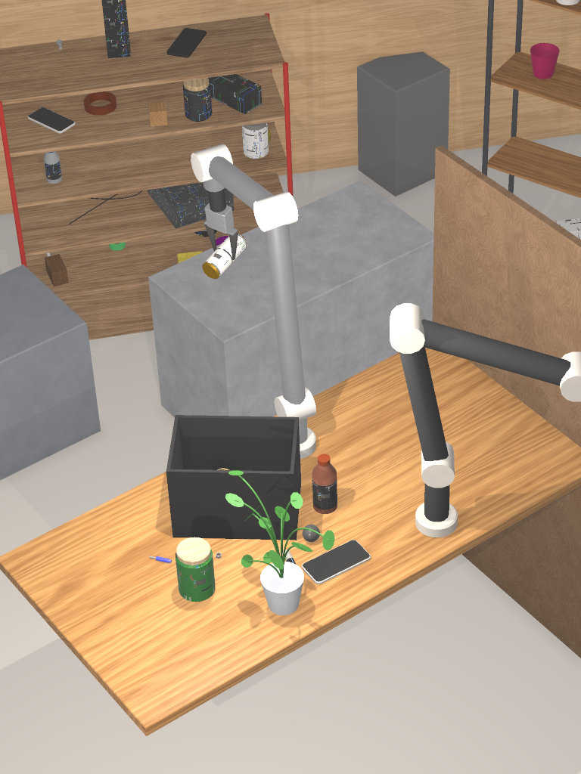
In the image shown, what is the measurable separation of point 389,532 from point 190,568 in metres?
0.53

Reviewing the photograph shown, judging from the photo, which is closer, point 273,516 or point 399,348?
point 399,348

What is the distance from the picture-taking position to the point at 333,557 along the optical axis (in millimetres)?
4633

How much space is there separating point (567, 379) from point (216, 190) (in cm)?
103.6

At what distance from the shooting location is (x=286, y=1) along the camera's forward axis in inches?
263.44

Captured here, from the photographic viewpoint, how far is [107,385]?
20.629 feet

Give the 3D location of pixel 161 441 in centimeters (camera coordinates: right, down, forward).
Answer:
(-40.3, 16.9, 607.5)

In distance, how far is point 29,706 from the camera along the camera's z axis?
5.28m

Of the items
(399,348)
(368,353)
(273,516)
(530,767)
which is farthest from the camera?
(368,353)

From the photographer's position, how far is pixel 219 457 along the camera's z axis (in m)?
4.79

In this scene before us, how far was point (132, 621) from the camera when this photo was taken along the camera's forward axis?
450.9cm

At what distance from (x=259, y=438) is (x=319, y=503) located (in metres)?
0.21

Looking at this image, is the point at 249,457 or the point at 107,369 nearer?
the point at 249,457

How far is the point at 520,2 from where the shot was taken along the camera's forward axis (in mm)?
5859

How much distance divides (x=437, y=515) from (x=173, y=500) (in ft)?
2.07

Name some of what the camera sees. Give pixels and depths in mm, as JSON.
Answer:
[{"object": "can", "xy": [222, 258], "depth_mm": 4948}, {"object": "ball", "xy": [309, 534], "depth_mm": 4657}]

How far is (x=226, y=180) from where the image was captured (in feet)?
15.24

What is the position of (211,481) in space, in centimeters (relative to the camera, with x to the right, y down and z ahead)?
(-18.6, 22.4, 458.2)
